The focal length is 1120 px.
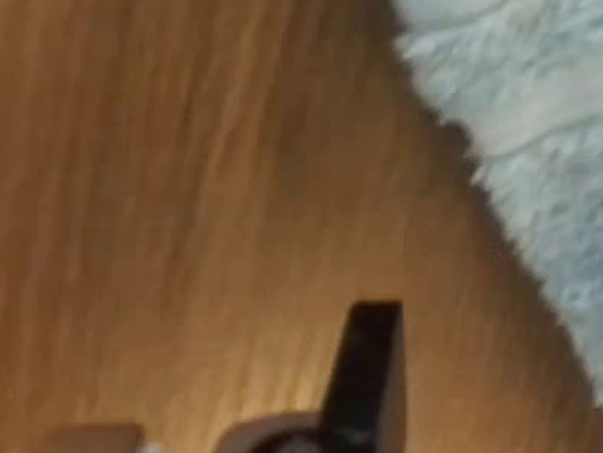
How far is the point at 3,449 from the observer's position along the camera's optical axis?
0.649ft

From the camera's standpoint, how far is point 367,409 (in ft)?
0.410

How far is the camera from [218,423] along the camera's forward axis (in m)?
0.198

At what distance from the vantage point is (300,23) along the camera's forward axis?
166 mm

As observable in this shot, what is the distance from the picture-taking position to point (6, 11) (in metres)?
0.164

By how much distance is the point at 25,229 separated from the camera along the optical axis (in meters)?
0.179

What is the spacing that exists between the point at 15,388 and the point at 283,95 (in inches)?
2.57

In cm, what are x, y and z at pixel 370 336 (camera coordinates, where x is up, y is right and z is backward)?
(-1.4, 0.9, -14.3)

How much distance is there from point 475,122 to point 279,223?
3.7 cm

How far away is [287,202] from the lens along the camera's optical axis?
0.590 ft

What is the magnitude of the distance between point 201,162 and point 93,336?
1.37 inches

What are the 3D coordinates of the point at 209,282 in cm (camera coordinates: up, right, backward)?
(-0.9, -1.4, -18.6)

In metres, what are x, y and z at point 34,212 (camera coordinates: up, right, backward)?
(0.002, -0.039, -0.178)

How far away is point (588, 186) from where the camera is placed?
166 mm

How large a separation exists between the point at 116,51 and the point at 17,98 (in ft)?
0.051

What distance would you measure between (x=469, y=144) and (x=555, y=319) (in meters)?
0.039

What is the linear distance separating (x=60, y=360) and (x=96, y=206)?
0.028 m

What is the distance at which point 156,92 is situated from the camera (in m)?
0.170
